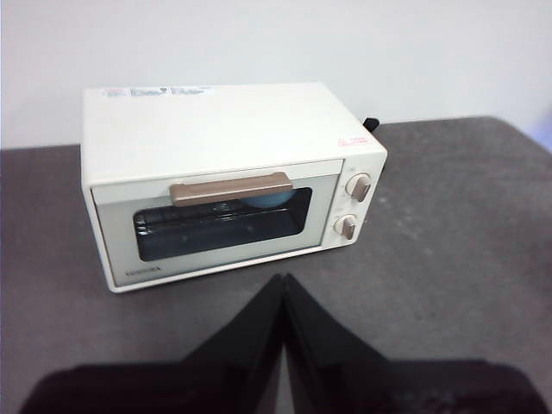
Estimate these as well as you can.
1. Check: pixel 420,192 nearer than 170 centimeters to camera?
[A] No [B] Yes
[B]
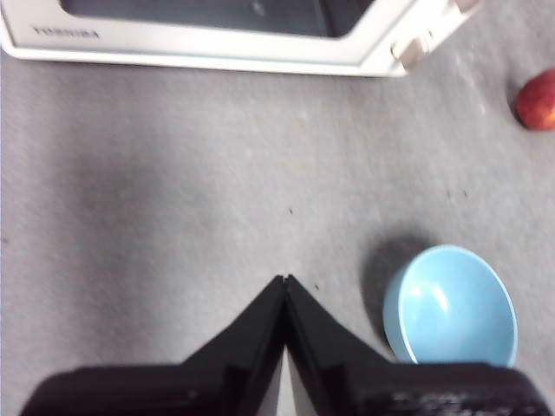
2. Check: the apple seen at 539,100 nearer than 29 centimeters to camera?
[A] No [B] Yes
[A]
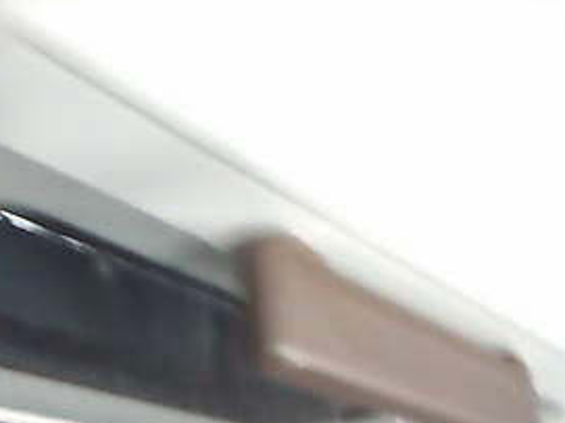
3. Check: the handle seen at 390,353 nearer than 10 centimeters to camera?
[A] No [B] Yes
[A]
